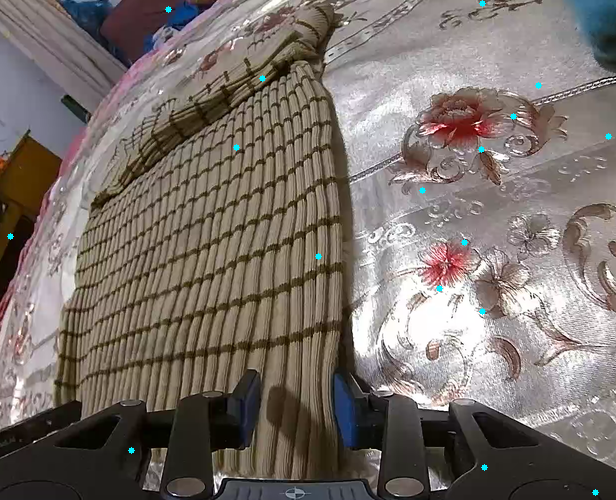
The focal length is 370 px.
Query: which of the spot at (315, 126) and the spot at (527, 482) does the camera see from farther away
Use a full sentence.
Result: For the spot at (315, 126) versus the spot at (527, 482), the deeper object is the spot at (315, 126).
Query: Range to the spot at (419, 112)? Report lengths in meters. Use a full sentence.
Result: Looking through the camera, the spot at (419, 112) is about 0.213 metres away.
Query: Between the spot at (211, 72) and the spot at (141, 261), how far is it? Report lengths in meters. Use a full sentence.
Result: The distance separating the spot at (141, 261) and the spot at (211, 72) is roughly 0.315 metres.
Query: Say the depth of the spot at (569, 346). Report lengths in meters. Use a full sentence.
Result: Seen from the camera, the spot at (569, 346) lies at a depth of 0.111 metres.
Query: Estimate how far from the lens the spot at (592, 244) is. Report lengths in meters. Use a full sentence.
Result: The spot at (592, 244) lies at roughly 0.122 metres from the camera.
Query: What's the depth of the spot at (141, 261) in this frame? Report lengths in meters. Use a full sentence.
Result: From the lens, the spot at (141, 261) is about 0.307 metres away.
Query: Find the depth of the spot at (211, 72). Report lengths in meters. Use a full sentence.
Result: Measured from the camera, the spot at (211, 72) is 0.479 metres away.
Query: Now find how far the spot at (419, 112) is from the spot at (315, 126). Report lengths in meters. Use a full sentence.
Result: The distance of the spot at (315, 126) from the spot at (419, 112) is about 0.069 metres.
